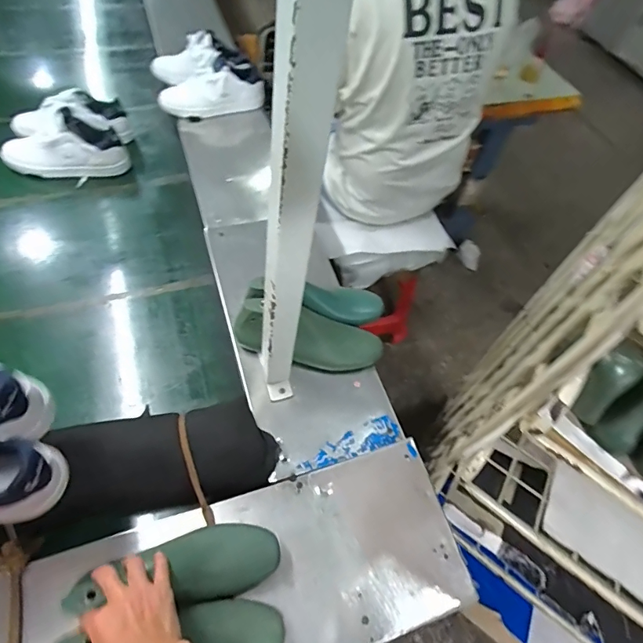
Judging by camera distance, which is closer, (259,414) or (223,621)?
(223,621)

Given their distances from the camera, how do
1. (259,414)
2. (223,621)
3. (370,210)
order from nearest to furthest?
(223,621) < (259,414) < (370,210)

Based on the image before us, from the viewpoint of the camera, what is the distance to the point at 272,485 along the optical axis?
66.7 centimetres

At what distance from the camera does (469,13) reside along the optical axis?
0.866 m

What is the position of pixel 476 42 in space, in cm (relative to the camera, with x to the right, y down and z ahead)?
(31.9, -57.3, 89.7)

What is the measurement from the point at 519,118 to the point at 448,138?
592 mm

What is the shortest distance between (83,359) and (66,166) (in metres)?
0.487

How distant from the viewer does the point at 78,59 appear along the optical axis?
1.311m

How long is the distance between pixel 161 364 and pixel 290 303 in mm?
373

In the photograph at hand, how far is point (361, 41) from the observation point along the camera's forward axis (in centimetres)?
85.5

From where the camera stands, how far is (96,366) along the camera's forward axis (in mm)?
789

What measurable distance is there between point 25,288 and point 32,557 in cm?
61.4

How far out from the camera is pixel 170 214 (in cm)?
97.7

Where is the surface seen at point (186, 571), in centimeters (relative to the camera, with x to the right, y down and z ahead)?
(-17.3, 32.0, 56.0)

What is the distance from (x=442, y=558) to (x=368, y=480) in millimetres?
147

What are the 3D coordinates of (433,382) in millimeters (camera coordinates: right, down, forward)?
(398, 217, 1555)

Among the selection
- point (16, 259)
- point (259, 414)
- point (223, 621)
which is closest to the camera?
point (223, 621)

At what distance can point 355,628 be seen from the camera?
57.9cm

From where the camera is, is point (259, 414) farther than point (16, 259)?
No

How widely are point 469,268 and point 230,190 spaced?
1.208 meters

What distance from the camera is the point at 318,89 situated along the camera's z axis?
333 mm

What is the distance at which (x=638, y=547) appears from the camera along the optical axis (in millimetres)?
772
